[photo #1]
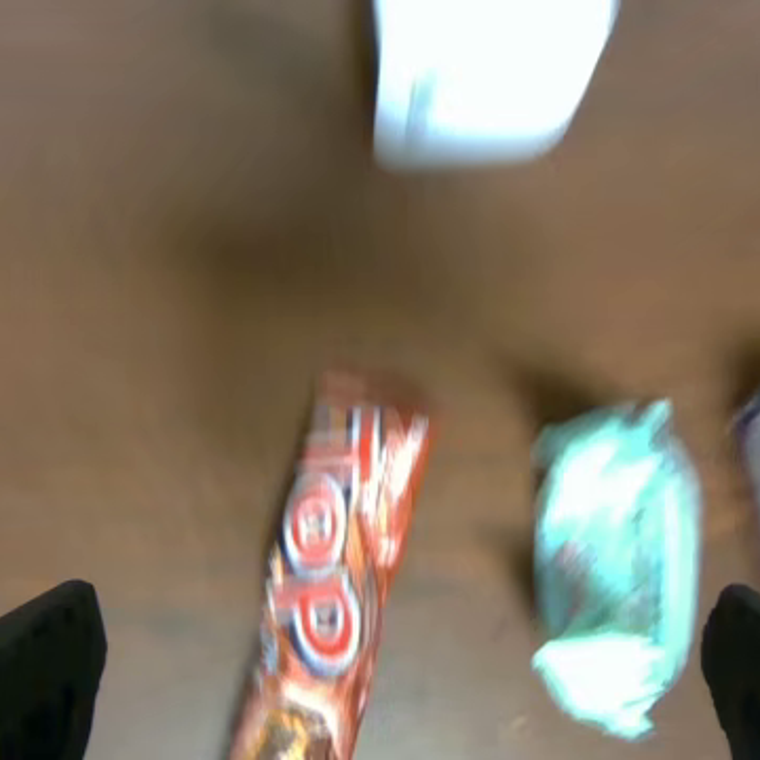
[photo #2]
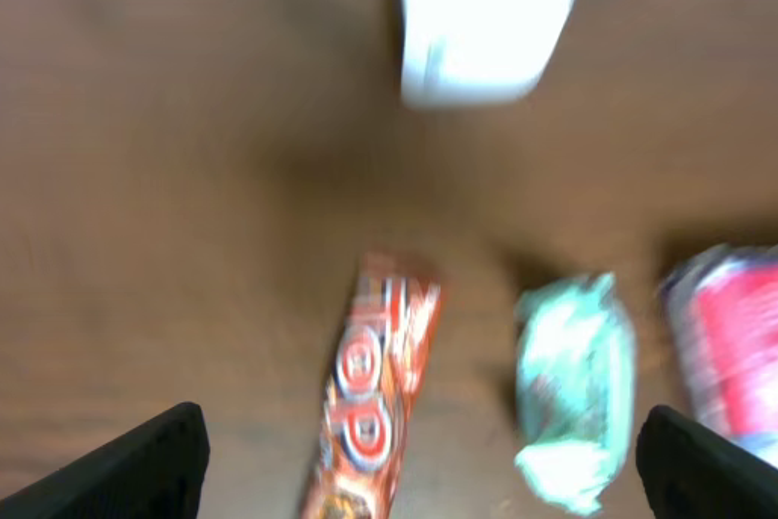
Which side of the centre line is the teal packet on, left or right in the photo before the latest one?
Right
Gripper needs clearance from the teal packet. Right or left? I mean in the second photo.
Left
